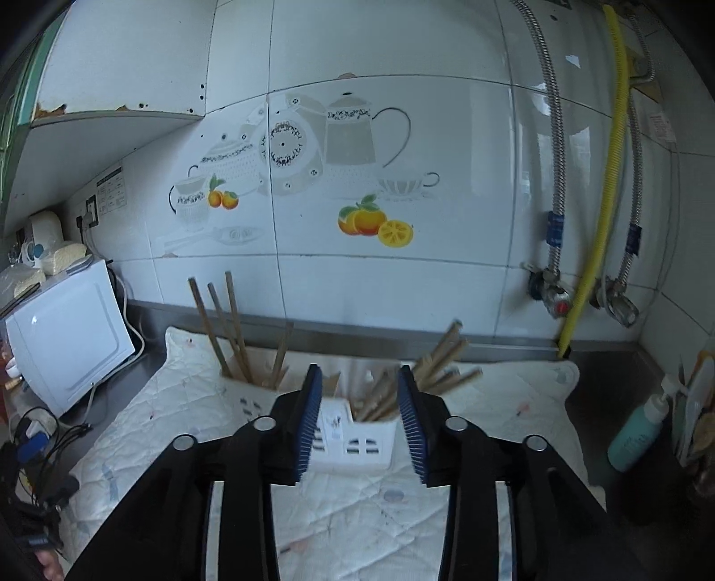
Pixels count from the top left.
(1) Under 10 centimeters from the camera, pixel [345, 131]?
Solution: no
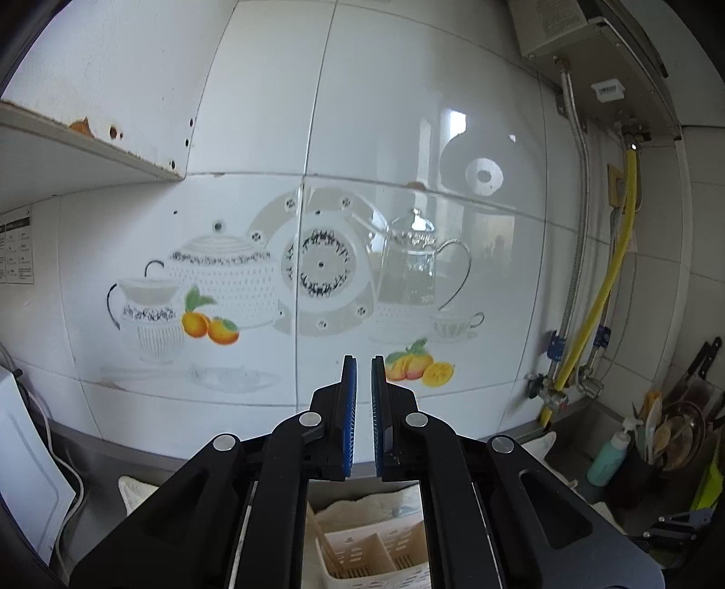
(2) Under 40 centimeters from the camera, pixel [429, 238]?
Solution: yes
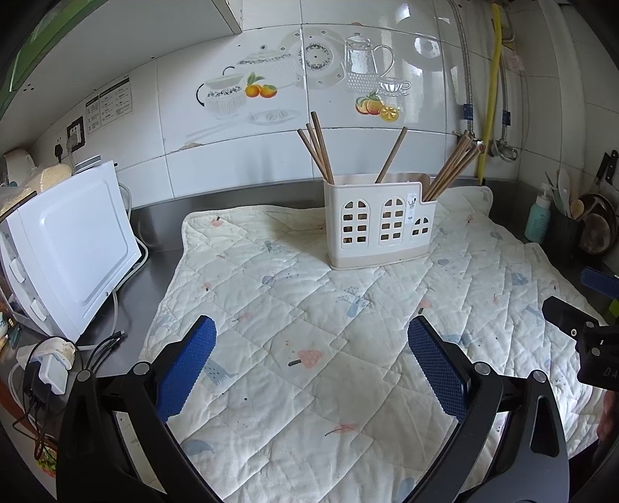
(3) Under 3 centimeters from the camera, pixel [465, 366]?
Solution: no
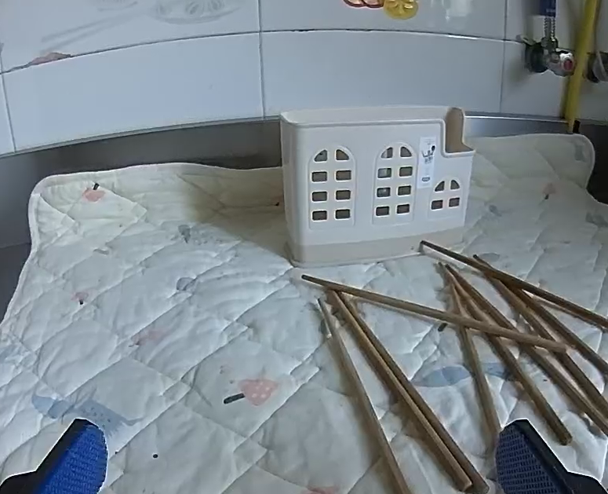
(4) Under 30 centimeters from the camera, pixel [434, 195]?
Solution: no
